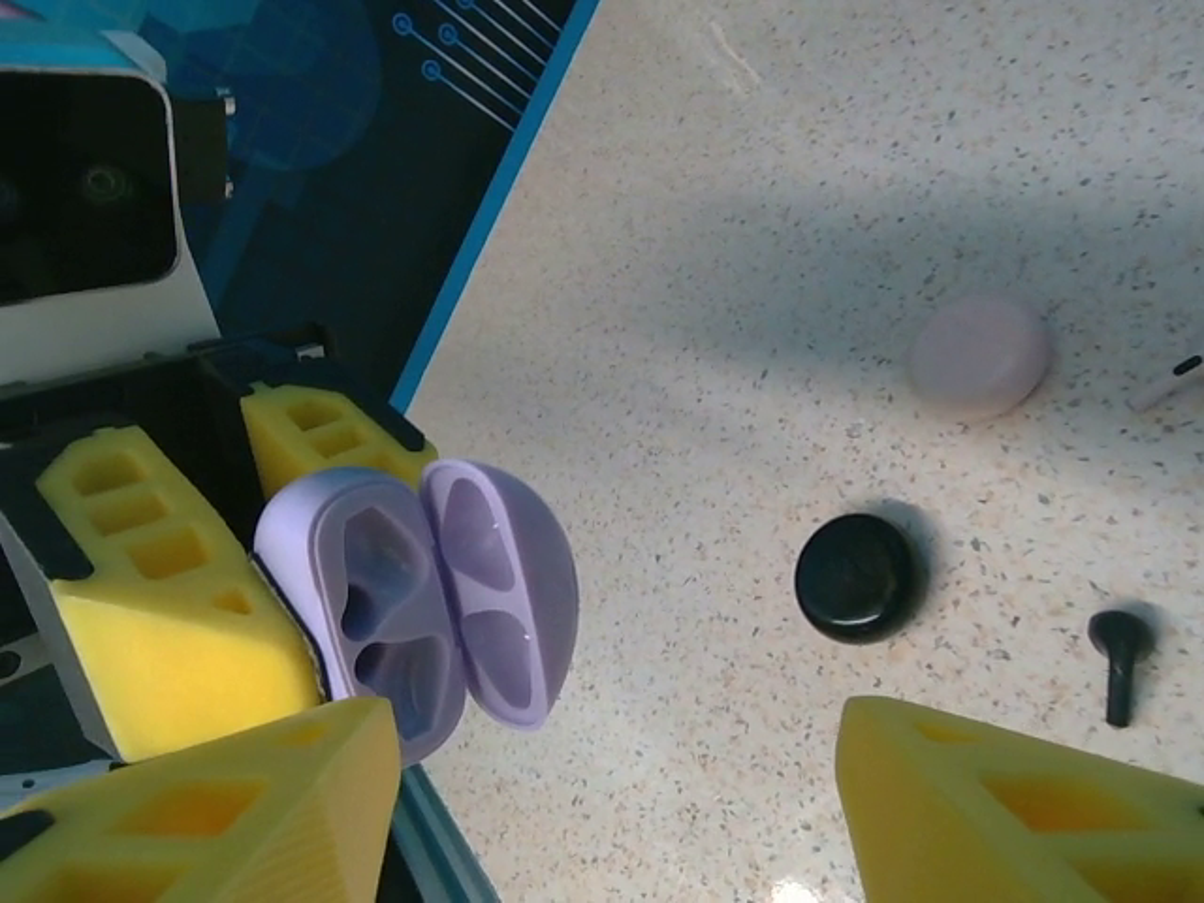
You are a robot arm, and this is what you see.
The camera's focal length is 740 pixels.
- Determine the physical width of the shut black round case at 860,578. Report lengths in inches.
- Just about 1.8 inches.
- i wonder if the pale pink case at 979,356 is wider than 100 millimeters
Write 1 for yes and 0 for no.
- 0
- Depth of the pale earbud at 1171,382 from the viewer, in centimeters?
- Looks like 22.2 centimeters.
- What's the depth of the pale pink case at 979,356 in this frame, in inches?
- 10.3 inches from the camera.
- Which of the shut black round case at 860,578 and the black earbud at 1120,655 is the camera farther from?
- That would be the shut black round case.
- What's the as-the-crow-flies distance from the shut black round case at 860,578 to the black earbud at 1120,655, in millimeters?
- About 80 millimeters apart.
